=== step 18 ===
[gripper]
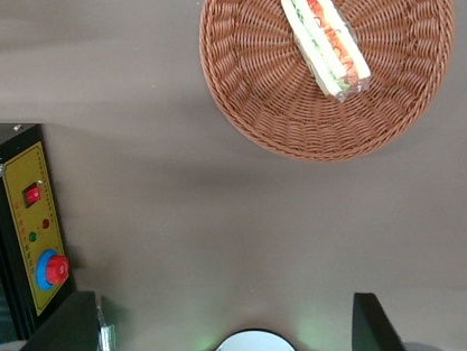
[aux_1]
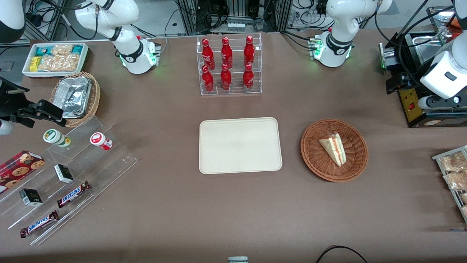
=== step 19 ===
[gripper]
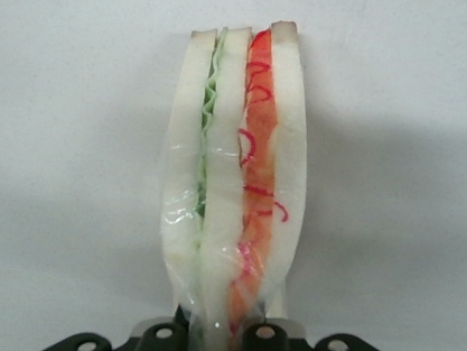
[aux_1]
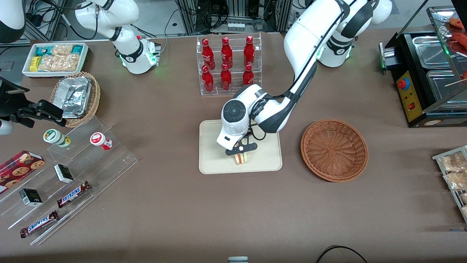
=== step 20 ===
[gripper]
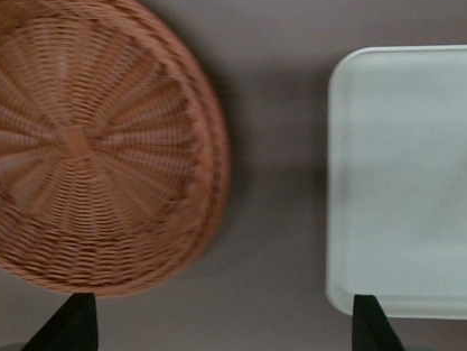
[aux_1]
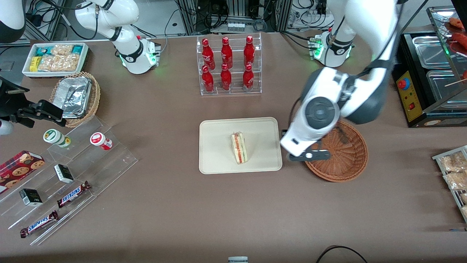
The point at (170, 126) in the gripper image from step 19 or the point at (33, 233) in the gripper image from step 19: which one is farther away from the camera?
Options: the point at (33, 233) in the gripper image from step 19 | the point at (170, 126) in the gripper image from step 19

the point at (33, 233) in the gripper image from step 19

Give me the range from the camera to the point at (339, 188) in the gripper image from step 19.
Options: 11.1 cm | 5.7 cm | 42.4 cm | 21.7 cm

21.7 cm

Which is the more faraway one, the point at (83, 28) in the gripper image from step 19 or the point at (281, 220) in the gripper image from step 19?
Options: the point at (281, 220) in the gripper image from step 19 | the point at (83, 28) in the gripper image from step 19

the point at (83, 28) in the gripper image from step 19

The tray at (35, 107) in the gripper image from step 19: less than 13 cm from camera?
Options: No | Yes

No

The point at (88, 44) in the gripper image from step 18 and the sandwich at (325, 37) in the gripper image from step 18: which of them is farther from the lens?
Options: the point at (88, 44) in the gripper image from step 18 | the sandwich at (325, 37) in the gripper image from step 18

the point at (88, 44) in the gripper image from step 18

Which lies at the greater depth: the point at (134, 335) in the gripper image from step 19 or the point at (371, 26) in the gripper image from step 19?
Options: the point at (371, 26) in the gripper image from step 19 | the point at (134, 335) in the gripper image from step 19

the point at (371, 26) in the gripper image from step 19

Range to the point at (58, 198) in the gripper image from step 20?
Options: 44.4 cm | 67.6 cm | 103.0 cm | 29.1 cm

44.4 cm

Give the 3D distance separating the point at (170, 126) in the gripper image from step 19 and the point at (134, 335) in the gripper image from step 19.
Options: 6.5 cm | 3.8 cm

6.5 cm

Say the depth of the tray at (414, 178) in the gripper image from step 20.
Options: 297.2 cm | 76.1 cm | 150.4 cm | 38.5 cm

38.5 cm

